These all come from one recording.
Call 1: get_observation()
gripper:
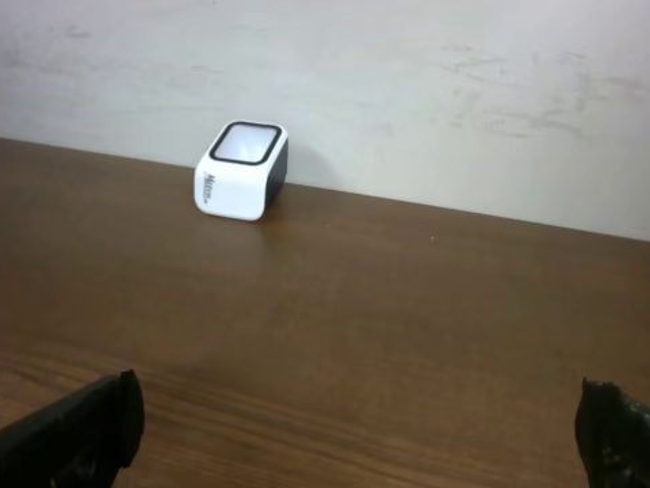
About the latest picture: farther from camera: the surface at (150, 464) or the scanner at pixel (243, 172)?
The scanner at pixel (243, 172), I'd say.

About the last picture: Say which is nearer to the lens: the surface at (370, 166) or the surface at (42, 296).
the surface at (42, 296)

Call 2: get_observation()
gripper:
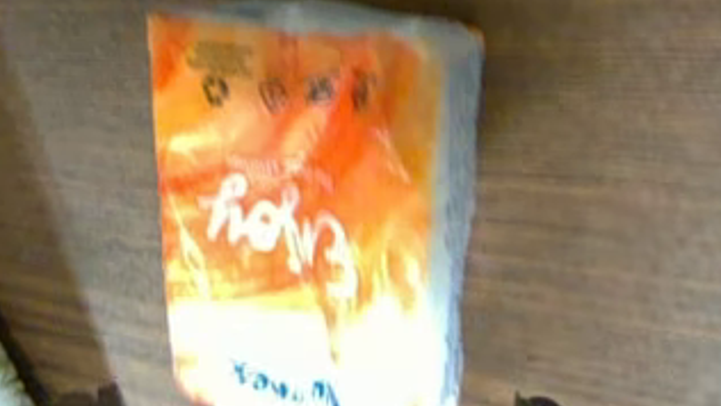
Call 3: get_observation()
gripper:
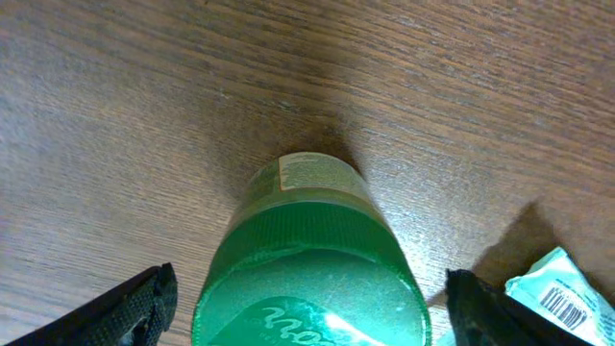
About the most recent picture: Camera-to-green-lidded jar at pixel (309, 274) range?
Approximately 7.3 centimetres.

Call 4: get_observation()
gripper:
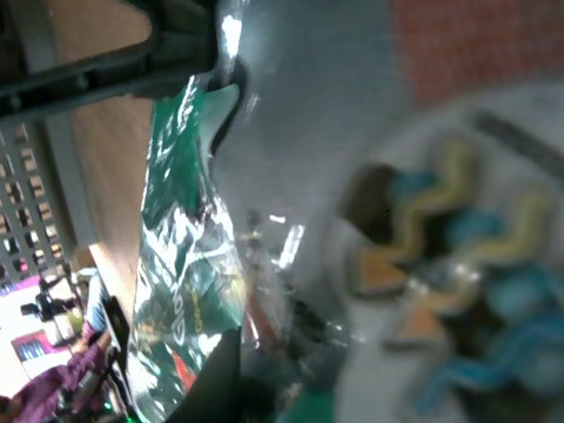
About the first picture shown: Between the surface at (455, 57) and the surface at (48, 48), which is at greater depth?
Probably the surface at (48, 48).

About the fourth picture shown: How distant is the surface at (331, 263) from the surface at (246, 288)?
3.3 centimetres

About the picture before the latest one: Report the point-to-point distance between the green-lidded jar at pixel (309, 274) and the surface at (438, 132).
My estimate is 11.1 centimetres.

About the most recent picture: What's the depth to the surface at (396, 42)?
6.9 centimetres, roughly.

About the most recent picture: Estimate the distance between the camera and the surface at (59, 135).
That's 41.7 centimetres.

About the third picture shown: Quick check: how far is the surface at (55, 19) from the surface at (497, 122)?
Close to 20.7 centimetres.

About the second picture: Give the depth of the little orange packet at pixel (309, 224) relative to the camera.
Approximately 11.1 centimetres.

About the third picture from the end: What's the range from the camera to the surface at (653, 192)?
The camera is 12.4 centimetres from the surface at (653, 192).

